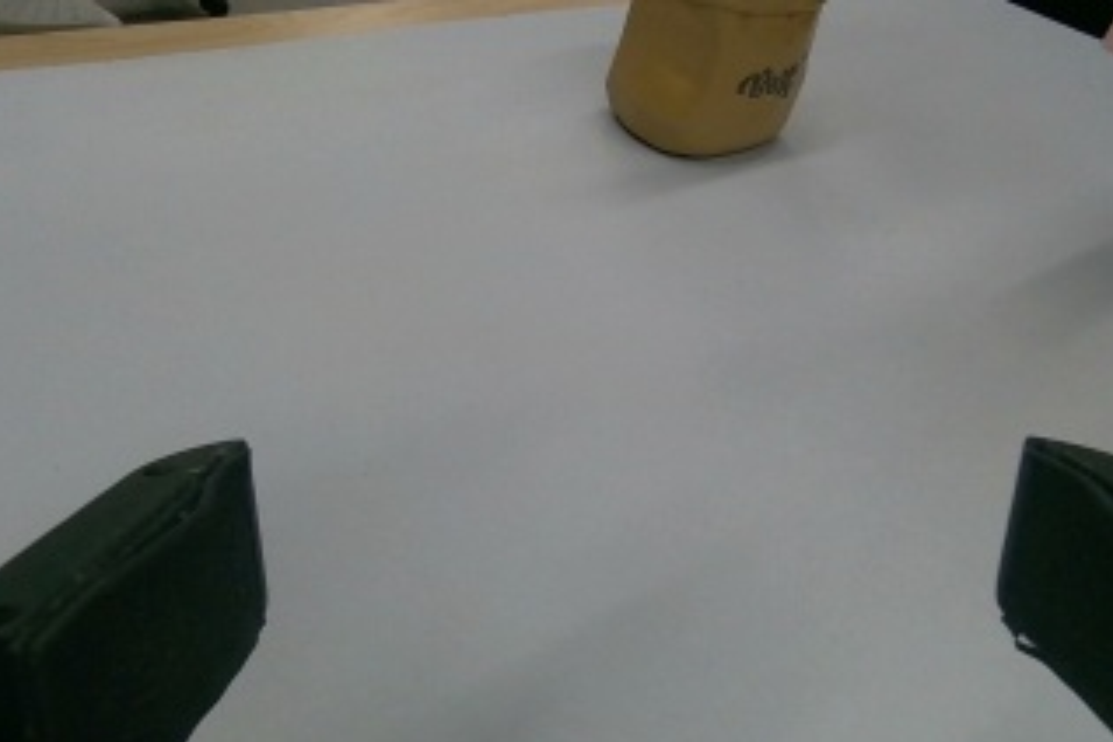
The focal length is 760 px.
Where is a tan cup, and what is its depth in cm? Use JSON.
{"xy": [705, 78], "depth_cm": 30.0}
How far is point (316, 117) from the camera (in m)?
0.32
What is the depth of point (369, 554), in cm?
17.3
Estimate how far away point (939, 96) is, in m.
0.41
